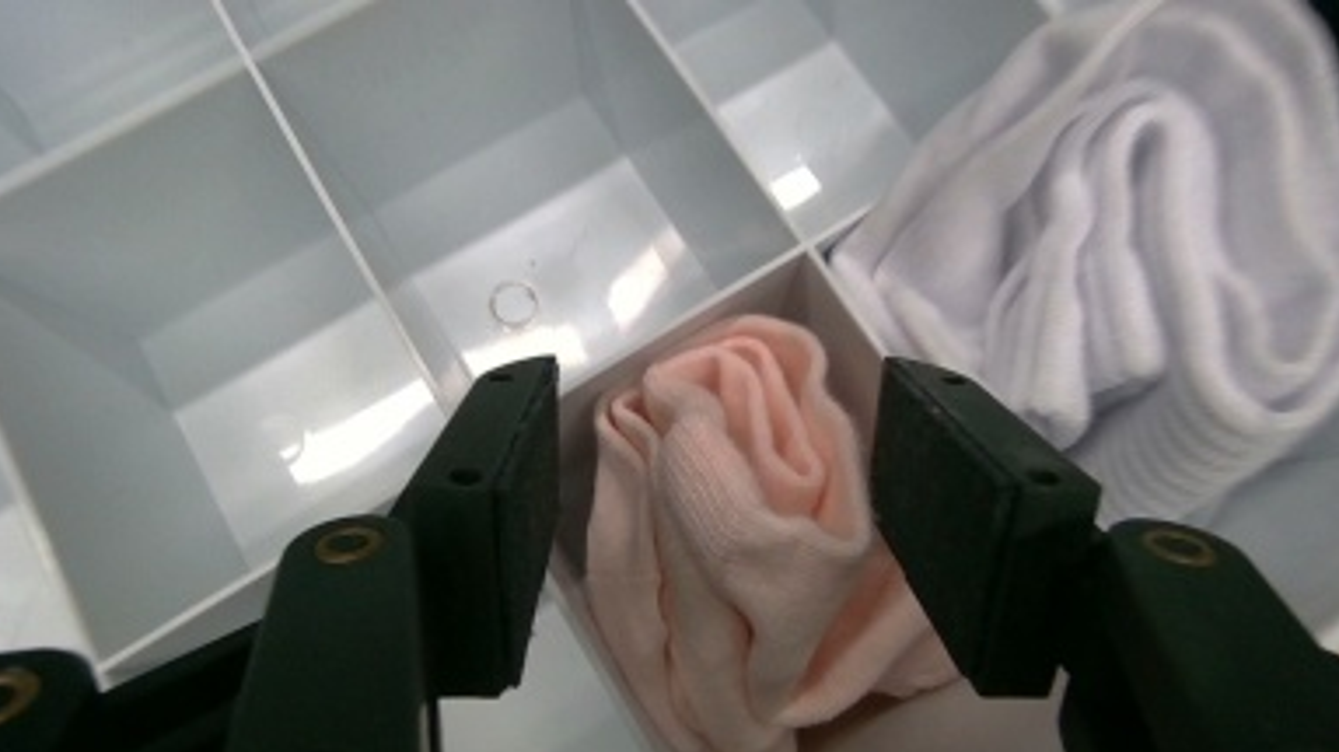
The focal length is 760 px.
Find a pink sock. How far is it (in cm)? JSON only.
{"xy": [749, 526], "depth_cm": 9.8}
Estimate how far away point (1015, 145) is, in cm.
10.9
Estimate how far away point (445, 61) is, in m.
0.153
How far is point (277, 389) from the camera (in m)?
0.172
